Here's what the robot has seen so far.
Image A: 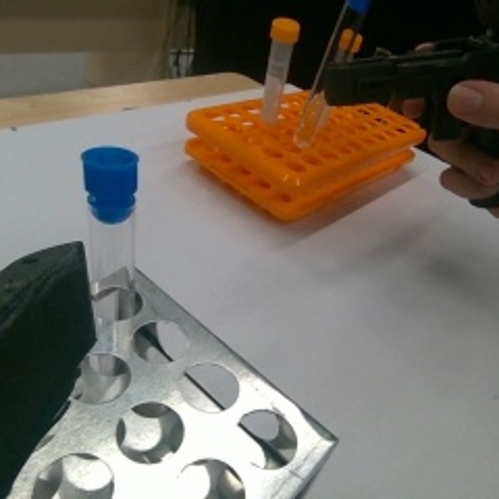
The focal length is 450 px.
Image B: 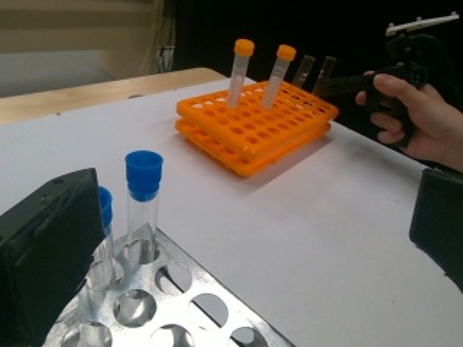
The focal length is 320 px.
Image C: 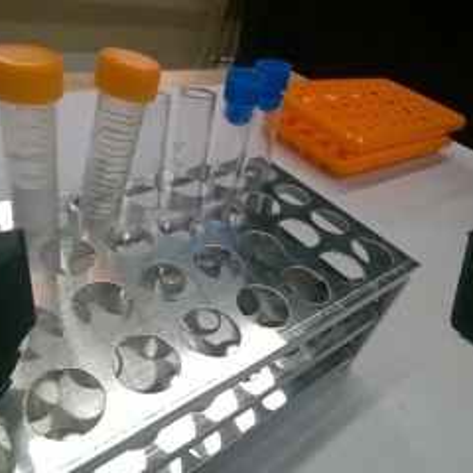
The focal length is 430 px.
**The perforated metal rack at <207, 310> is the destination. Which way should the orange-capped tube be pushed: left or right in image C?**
right

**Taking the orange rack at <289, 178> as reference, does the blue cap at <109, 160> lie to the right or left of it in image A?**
left

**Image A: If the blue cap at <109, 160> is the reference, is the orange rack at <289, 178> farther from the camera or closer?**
farther

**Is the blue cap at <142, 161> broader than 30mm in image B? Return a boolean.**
false

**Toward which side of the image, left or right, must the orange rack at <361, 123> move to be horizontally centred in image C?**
left

